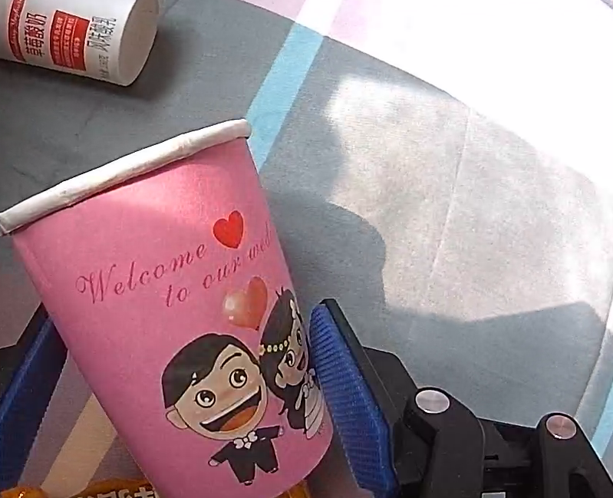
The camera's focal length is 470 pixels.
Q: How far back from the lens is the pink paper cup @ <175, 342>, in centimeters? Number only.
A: 9.1
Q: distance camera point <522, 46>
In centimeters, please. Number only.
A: 21.5
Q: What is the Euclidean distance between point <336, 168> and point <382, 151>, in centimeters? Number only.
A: 2.2
